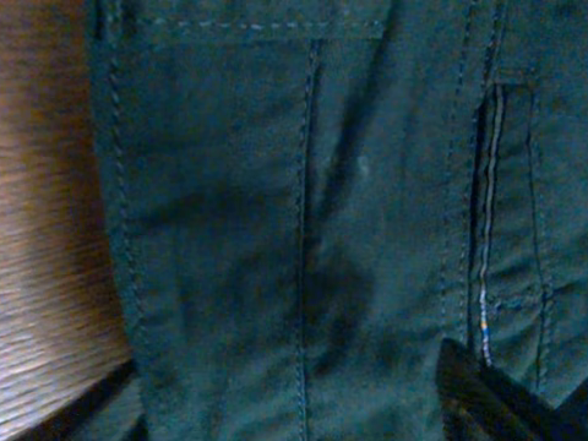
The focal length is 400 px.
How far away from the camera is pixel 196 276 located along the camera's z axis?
0.311 feet

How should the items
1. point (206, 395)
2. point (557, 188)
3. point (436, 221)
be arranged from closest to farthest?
point (206, 395) → point (436, 221) → point (557, 188)

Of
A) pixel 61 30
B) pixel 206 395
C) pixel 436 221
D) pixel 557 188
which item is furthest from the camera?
pixel 557 188

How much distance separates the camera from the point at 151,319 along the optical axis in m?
0.092

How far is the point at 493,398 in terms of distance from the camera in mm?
67

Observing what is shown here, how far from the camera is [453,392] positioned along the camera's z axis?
0.084 m

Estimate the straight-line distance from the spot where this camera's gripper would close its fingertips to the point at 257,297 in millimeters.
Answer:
20

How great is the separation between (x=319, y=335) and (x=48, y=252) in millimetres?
69

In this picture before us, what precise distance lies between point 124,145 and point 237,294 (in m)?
0.043

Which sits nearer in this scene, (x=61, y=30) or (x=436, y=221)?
(x=61, y=30)

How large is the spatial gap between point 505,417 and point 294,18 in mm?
90

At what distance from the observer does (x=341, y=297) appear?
0.112 metres

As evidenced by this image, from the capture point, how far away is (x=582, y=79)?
0.147m

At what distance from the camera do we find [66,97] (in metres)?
0.081

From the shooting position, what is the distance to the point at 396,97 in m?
0.108

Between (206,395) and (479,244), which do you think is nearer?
(206,395)

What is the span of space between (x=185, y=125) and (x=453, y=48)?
0.080m

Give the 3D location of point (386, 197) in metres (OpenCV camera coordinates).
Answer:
(0.027, -0.006, 0.113)

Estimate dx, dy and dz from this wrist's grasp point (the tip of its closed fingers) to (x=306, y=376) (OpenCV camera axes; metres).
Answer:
(0.002, 0.009, 0.015)

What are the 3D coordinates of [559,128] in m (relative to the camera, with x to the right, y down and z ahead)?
(0.100, -0.035, 0.145)

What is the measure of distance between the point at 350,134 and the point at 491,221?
0.066 metres

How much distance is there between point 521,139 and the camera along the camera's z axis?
5.35 inches

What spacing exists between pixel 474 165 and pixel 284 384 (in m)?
0.089

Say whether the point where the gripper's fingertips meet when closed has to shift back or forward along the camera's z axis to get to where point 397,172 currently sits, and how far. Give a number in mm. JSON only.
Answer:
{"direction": "forward", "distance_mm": 18}

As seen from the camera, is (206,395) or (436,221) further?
(436,221)

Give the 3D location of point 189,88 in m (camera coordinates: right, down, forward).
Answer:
(-0.022, -0.028, 0.086)

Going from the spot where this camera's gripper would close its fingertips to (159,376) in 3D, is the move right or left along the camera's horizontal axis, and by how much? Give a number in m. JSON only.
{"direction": "left", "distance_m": 0.033}
